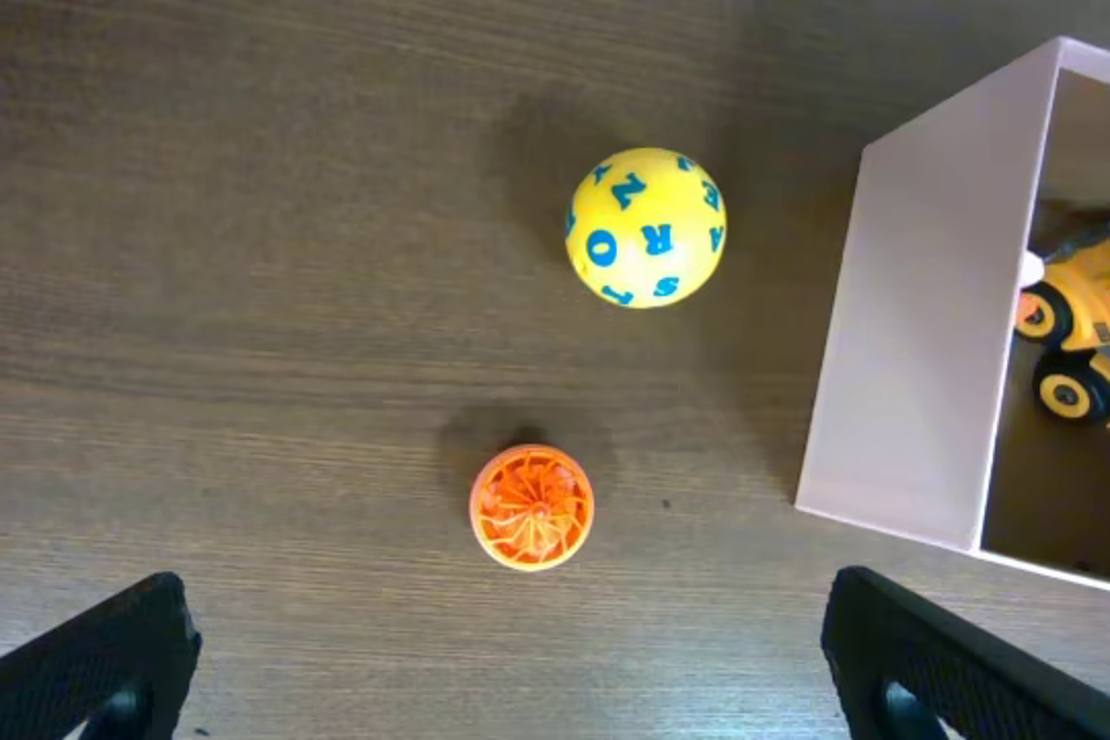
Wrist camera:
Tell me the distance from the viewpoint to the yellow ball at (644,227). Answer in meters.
0.252
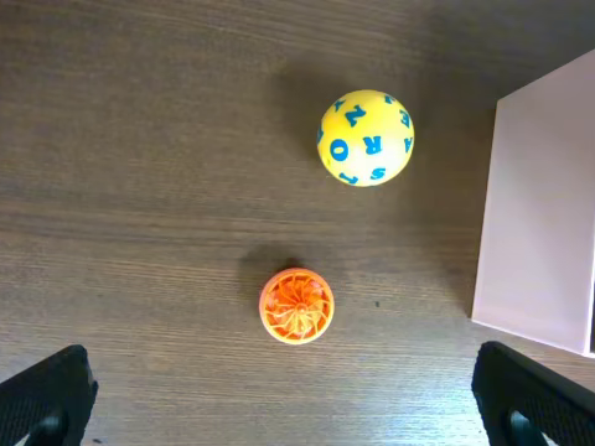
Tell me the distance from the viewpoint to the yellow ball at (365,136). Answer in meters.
0.252
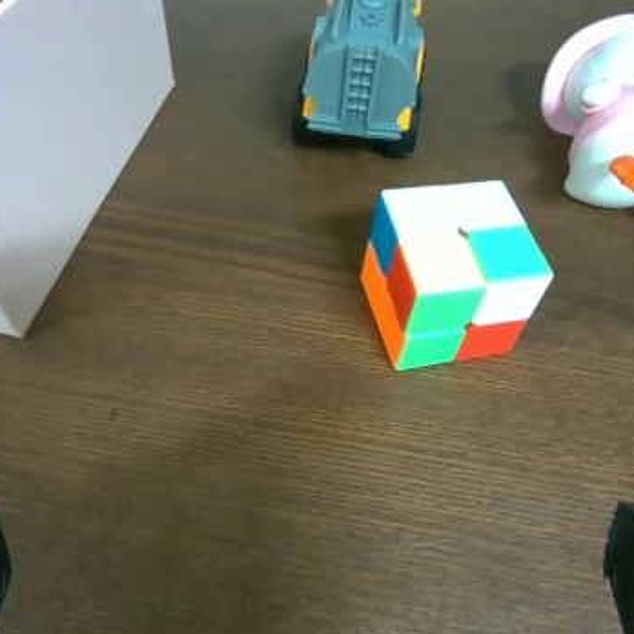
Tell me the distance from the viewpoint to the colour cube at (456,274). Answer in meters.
0.200
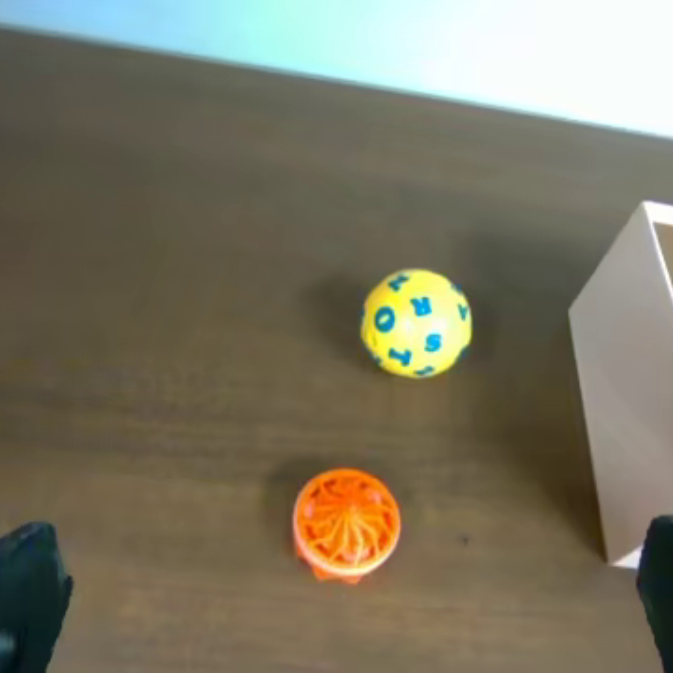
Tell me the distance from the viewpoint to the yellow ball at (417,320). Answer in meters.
0.334
